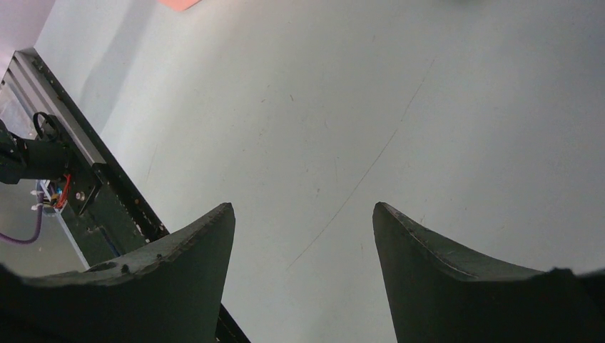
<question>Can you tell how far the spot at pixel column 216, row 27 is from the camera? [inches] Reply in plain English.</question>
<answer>I'd say 15.8 in.</answer>
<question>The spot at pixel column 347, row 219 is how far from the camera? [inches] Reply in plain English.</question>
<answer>Looks like 12.3 in.</answer>
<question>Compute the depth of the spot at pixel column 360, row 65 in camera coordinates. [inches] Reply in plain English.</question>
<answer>Around 12.4 in.</answer>
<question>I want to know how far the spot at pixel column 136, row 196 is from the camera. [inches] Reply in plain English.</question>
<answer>Close to 18.2 in.</answer>
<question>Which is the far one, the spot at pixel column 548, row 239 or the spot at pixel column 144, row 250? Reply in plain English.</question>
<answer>The spot at pixel column 548, row 239 is the farther one.</answer>
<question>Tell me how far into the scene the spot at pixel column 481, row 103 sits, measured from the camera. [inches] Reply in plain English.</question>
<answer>About 10.5 in from the camera.</answer>
